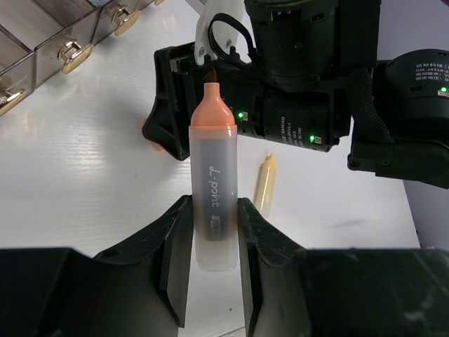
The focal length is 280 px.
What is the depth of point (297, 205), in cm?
44.1
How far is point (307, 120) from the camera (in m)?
0.185
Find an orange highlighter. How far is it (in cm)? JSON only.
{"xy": [212, 130], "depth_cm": 13.1}
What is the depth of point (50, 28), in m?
0.285
